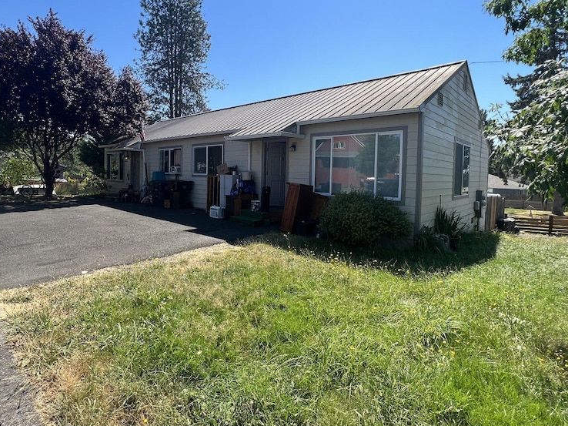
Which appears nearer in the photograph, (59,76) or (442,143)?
(442,143)

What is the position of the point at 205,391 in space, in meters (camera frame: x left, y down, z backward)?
(0.57, 1.26, -2.49)

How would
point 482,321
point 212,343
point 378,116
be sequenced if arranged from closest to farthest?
point 212,343 < point 482,321 < point 378,116

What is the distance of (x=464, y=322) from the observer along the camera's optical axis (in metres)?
3.67

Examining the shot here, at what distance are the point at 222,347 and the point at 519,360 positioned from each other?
103 inches

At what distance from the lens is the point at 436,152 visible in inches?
307

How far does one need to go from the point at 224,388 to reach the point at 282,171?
30.5 ft

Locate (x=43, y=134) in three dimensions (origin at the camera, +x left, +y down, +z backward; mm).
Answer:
(12009, -3953, -15876)

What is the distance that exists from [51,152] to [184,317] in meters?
19.1

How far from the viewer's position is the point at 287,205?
331 inches

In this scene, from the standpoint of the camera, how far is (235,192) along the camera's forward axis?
33.0ft

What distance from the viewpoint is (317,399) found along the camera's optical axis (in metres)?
2.46

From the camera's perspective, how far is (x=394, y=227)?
686 centimetres

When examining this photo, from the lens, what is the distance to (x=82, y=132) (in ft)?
54.5

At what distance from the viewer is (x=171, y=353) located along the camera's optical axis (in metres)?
2.90

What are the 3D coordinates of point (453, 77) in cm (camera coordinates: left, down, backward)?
(-440, -356, -856)

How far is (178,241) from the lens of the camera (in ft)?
23.7

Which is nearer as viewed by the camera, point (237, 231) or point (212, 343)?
point (212, 343)

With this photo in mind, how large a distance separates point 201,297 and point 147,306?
2.01 feet

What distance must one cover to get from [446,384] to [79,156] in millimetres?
24229

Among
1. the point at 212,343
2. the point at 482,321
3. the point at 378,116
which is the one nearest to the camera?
the point at 212,343

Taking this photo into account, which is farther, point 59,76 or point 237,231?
point 59,76

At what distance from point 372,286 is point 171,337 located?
8.98 feet
